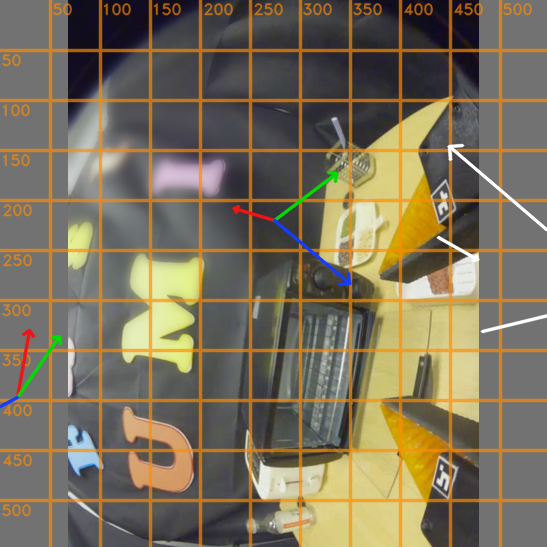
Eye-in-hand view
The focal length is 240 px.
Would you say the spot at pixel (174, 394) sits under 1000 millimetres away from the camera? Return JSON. {"estimate": true}
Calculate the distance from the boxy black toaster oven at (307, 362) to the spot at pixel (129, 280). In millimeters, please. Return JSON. {"estimate_mm": 694}
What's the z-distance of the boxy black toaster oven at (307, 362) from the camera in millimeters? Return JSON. {"estimate_mm": 522}
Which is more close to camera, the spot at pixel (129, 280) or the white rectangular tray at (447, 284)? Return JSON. {"estimate": "white rectangular tray at (447, 284)"}
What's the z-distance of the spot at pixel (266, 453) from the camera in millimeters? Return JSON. {"estimate_mm": 299}
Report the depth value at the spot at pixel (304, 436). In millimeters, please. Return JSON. {"estimate_mm": 377}
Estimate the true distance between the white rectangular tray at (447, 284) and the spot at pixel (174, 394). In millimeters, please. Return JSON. {"estimate_mm": 796}
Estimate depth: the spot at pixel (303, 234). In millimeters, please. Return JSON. {"estimate_mm": 834}
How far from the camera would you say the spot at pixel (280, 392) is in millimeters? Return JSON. {"estimate_mm": 550}
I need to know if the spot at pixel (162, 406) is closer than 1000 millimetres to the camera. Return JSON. {"estimate": true}
